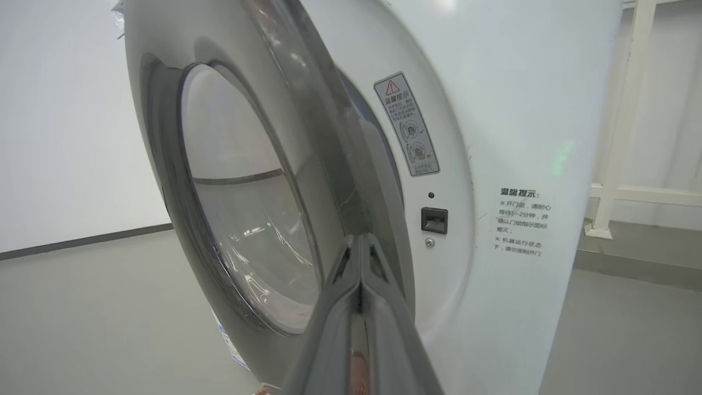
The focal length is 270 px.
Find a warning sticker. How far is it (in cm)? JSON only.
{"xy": [393, 91], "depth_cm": 21.5}
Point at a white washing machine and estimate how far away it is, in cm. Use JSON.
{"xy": [445, 143], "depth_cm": 21.3}
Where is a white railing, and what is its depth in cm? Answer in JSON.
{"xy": [607, 191], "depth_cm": 88.6}
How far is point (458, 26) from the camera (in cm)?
17.4
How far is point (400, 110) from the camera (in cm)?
22.0
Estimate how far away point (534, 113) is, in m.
0.164
